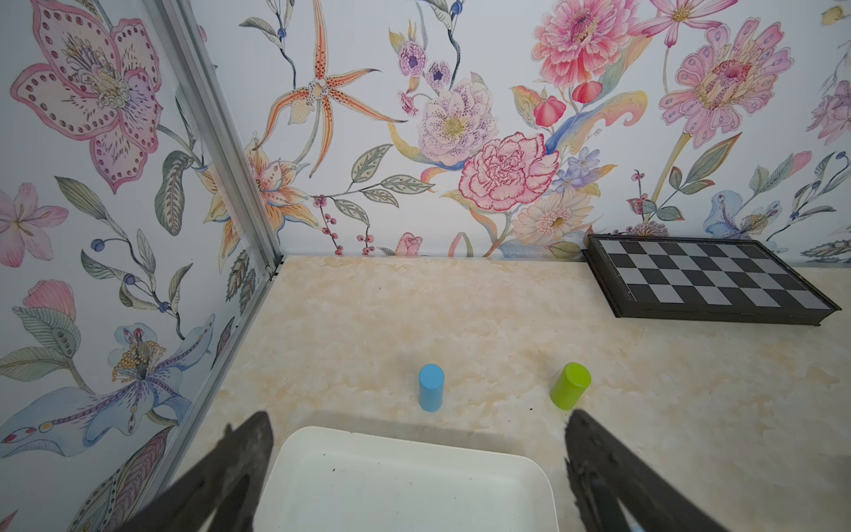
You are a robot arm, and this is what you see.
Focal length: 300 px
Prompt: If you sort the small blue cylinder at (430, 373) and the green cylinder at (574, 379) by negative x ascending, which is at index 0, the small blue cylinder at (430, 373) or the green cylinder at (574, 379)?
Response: the green cylinder

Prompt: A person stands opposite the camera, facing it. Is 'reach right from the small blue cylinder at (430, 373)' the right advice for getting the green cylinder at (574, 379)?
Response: no

